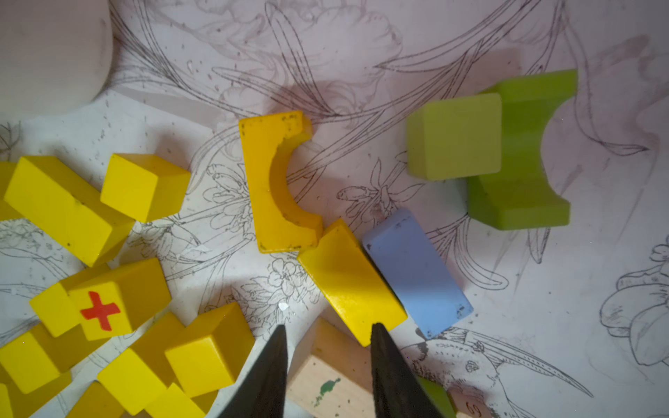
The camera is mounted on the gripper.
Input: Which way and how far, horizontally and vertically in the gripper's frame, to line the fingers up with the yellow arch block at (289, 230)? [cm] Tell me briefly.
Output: The gripper should go 1.9 cm left and 3.0 cm up.
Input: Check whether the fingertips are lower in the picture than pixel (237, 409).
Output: No.
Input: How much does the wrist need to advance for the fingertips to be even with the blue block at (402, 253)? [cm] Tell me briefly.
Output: Approx. 3.5 cm.
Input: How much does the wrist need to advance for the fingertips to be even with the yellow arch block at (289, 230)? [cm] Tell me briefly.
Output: Approx. 2.9 cm.
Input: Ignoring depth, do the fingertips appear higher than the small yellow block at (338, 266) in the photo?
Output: No.
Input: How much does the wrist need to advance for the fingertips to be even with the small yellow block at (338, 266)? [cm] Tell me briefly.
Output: Approx. 3.4 cm.
